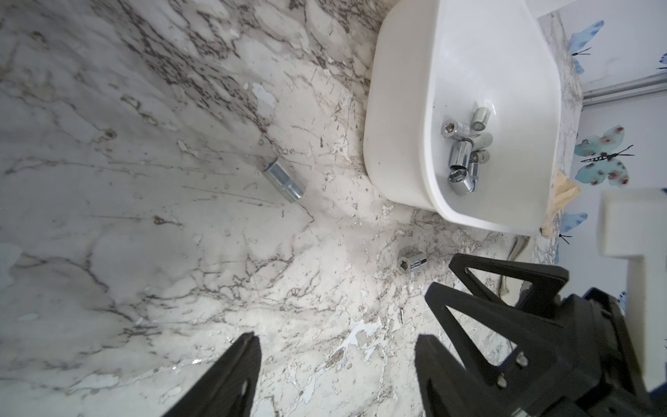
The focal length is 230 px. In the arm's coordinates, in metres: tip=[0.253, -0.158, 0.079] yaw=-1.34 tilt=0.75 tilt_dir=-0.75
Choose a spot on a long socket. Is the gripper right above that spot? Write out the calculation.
Long socket: at (284, 180)
Going straight down, the gripper lands at: (270, 290)
Gap right in the picture: about 0.004 m
Gap up in the picture: about 0.065 m
Picture right, in the arm's axes = (cos(yaw), sin(yaw)) = (cos(-1.34), sin(-1.34)) = (0.229, -0.973)
Picture up, in the arm's axes = (-sin(yaw), cos(yaw)) = (0.973, 0.229)
Move = gap right * picture right + gap up * picture up = 0.004 * (0.229, -0.973) + 0.065 * (0.973, 0.229) = (0.064, 0.011) m
New position = tip + move = (0.253, -0.158) + (0.064, 0.011) = (0.317, -0.147) m
Length of the move = sqrt(0.064^2 + 0.011^2) = 0.065 m
Lined up (within 0.02 m)? 0.065 >= 0.02, so no
